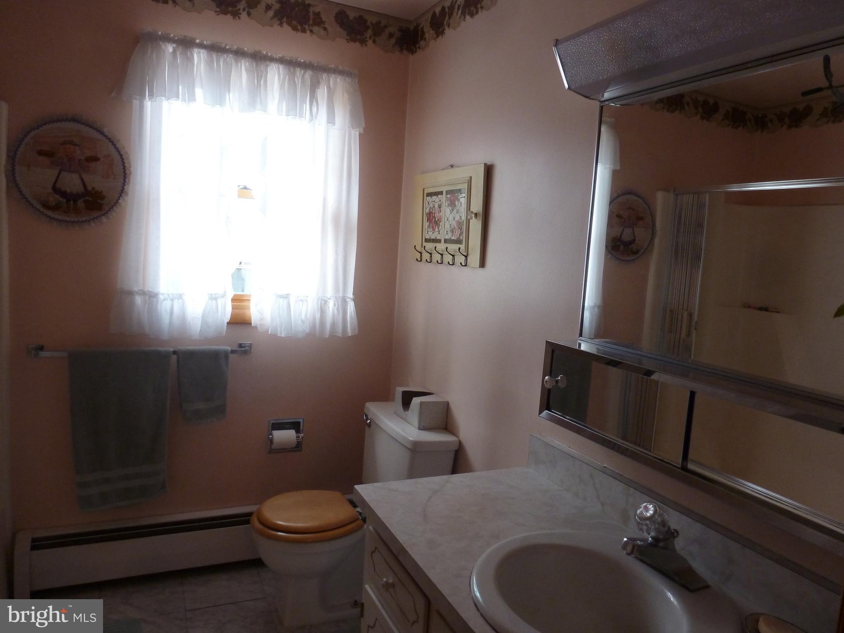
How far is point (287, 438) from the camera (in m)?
2.572
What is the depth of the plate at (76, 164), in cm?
214.4
